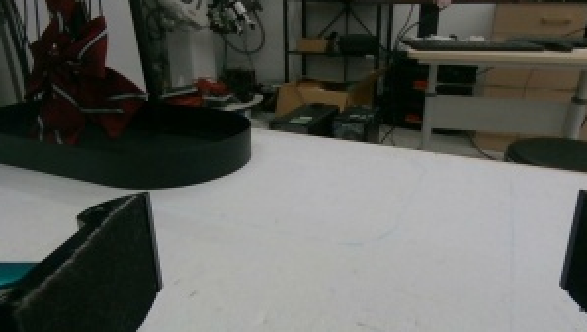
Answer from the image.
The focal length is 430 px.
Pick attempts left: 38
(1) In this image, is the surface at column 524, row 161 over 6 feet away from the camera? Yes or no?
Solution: No.
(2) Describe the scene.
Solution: A white tabletop fills the foreground, with dark gripper fingers at both sides and a black rounded tray on the left. Dark red fabric with pale stripes hangs by the tray. Behind the table is a cluttered room with cardboard boxes, shelving and a desk with a keyboard on it.
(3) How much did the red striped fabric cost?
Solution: The photo can't show that.
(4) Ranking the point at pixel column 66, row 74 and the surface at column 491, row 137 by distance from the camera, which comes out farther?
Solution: The surface at column 491, row 137.
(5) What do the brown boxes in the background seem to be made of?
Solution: They seem to be made of cardboard.
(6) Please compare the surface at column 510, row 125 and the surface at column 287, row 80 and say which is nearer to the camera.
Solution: The surface at column 510, row 125.
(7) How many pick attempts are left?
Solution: 38 pick attempts.
